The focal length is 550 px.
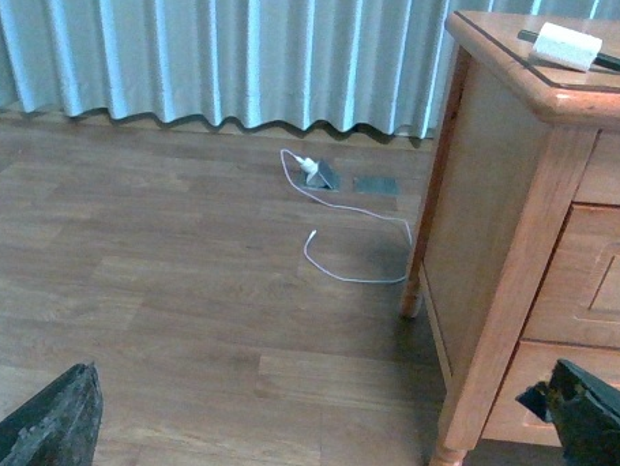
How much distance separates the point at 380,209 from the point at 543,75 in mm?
953

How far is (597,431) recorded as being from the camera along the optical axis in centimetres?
8.6

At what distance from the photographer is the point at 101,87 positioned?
5.787 feet

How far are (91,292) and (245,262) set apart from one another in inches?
12.42

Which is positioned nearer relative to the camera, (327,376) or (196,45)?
(327,376)

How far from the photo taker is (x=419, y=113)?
1808mm

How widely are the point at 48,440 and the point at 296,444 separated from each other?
0.717 meters

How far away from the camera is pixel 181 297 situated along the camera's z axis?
1.013 meters

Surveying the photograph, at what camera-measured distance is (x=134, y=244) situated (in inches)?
45.40

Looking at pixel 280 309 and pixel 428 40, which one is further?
pixel 428 40

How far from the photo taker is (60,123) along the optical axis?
1748 mm

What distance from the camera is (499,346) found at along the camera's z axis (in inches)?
21.83

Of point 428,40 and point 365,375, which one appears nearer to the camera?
point 365,375

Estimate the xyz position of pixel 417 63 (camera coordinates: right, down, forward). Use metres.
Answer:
(0.324, -0.514, 1.735)

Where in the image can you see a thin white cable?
[360,210]

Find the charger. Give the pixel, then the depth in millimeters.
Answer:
[570, 47], 463 millimeters

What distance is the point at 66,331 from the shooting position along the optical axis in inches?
35.43

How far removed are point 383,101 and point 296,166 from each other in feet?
1.312

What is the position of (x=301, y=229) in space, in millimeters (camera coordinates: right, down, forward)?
(-21, -6, 1279)
